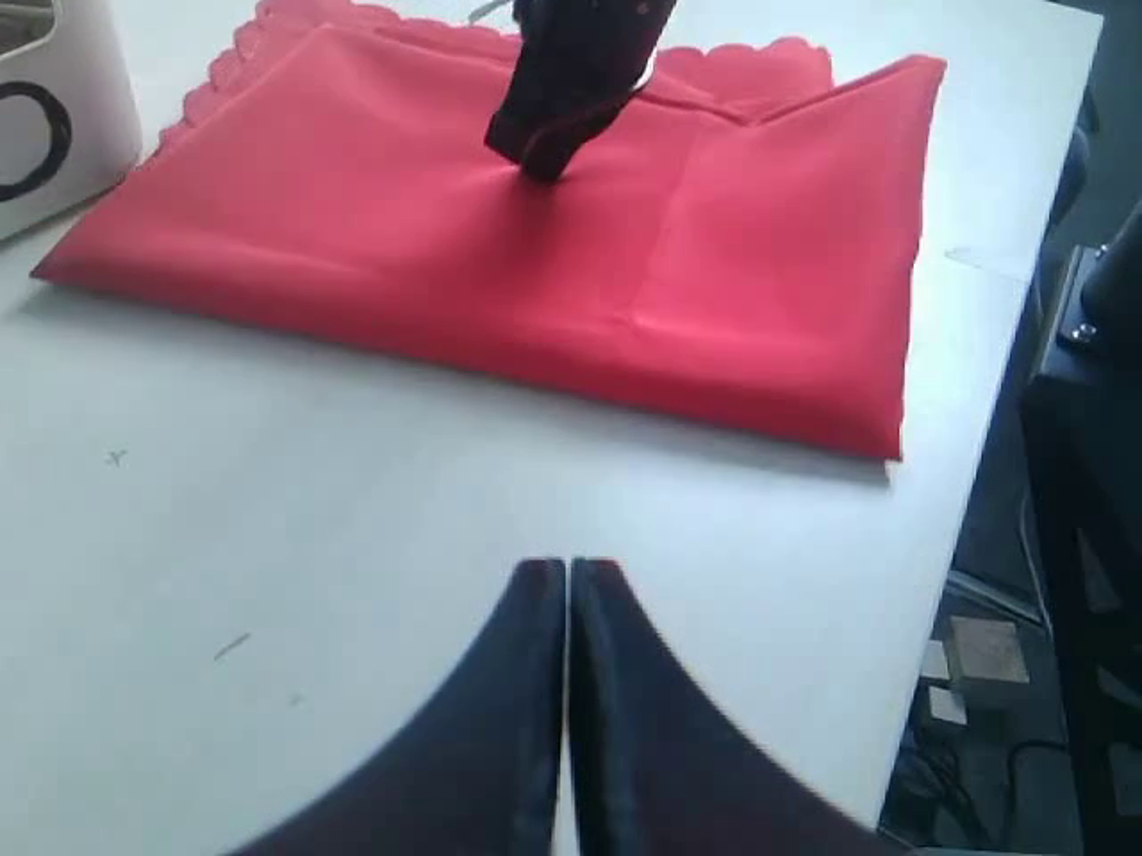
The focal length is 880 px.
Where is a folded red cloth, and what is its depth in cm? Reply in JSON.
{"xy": [445, 248], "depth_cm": 44.2}
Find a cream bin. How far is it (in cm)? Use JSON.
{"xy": [54, 107], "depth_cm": 43.5}
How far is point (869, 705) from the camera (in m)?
0.309
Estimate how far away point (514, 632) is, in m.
0.094
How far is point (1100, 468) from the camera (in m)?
0.382
